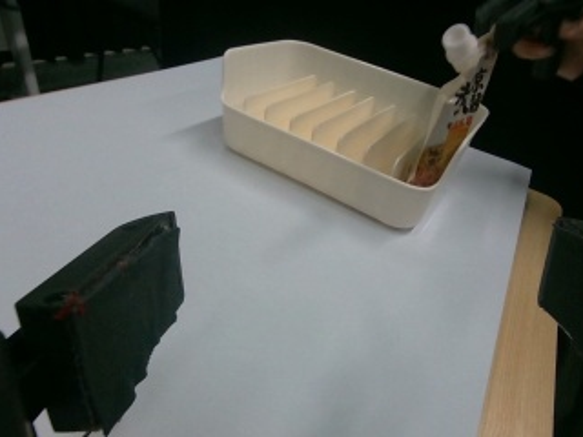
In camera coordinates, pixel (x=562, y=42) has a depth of 12.3 in.
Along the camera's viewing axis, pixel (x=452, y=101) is 11.8 in out.
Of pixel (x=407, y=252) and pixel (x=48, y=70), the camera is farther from pixel (x=48, y=70).
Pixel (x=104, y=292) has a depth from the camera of 2.6 in.
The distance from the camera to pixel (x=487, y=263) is 12.8 in.
